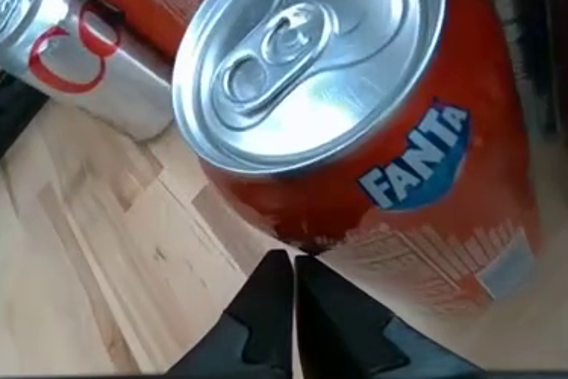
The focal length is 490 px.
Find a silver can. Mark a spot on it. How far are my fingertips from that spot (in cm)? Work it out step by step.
Where the fingertips would meet: pixel (303, 270), depth: about 10.9 cm
Silver can: pixel (56, 41), depth: about 27.0 cm
Ahead = object depth - fingertip depth = 27.0 - 10.9 = 16.1 cm
Right of the fingertips: about -12.1 cm
Down from the fingertips: about -9.9 cm
Distance = sqrt(ahead^2 + right^2 + down^2) = sqrt(16.1^2 + (-12.1)^2 + (-9.9)^2) = 22.4 cm
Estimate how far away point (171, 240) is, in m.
0.316
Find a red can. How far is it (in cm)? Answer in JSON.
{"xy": [346, 102], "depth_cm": 8.0}
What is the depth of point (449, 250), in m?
0.108
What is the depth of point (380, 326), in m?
0.070
